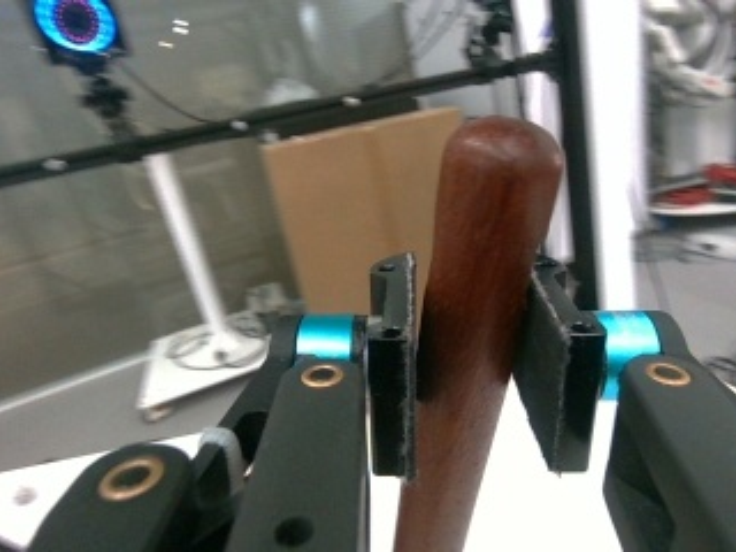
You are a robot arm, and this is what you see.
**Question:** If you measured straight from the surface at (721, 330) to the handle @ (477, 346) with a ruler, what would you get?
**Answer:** 2.05 meters

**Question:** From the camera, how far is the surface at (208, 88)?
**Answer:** 2.22 meters

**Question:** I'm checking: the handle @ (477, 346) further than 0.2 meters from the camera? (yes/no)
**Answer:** no

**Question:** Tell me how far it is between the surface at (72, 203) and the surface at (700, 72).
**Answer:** 3.09 meters

